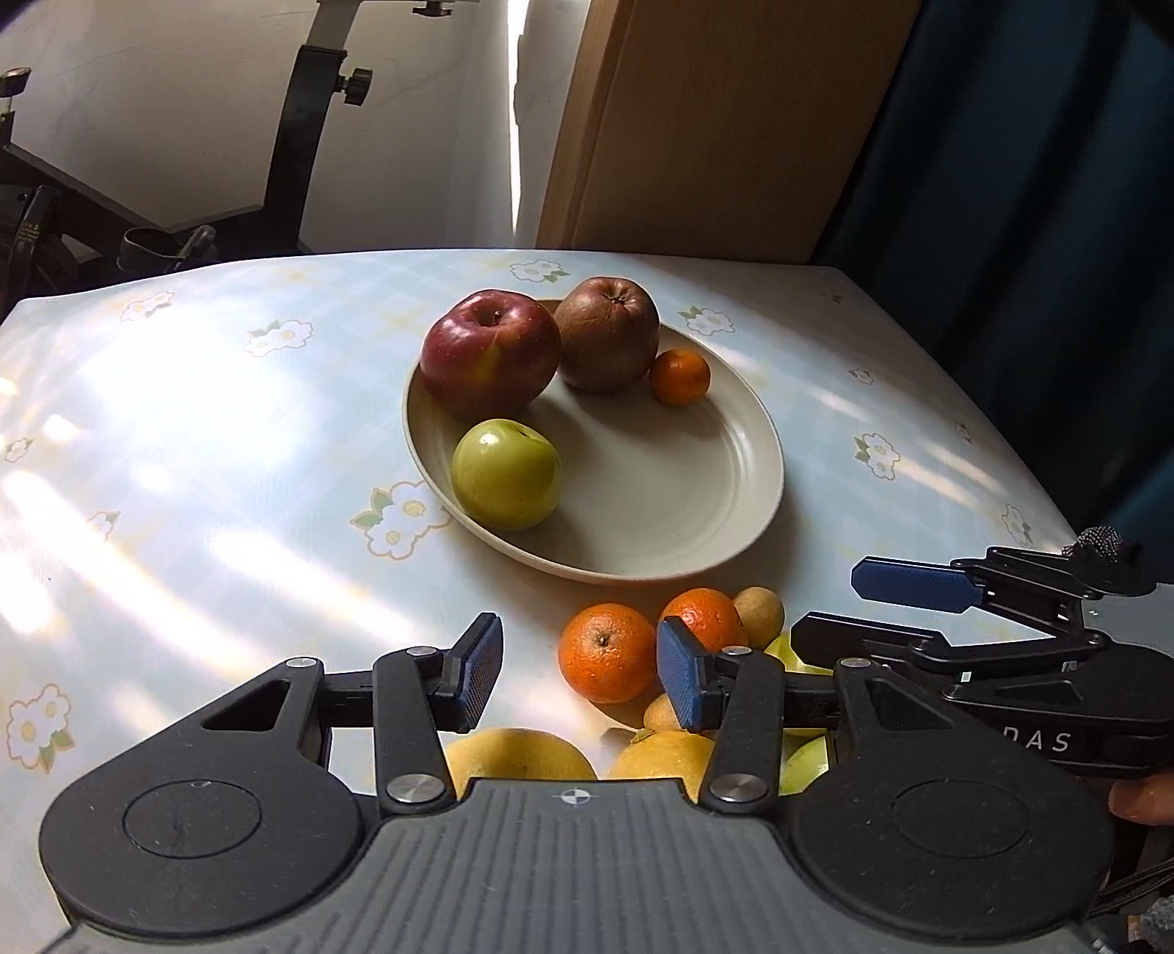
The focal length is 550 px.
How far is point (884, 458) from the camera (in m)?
0.345
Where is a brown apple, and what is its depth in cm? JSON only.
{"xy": [606, 333], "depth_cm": 27.5}
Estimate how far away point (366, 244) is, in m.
0.952
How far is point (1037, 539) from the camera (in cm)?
33.5
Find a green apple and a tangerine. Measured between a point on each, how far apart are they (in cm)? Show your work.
Green apple: pixel (507, 472), depth ≈ 21.2 cm
Tangerine: pixel (681, 377), depth ≈ 30.0 cm
Offset in the image plane ≈ 10.3 cm
Depth offset = 30.0 - 21.2 = 8.8 cm
Total distance = √(offset in the image plane² + depth offset²) = √(10.3² + 8.8²) = 13.5 cm
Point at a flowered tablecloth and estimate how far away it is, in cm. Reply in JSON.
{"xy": [184, 439], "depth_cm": 23.6}
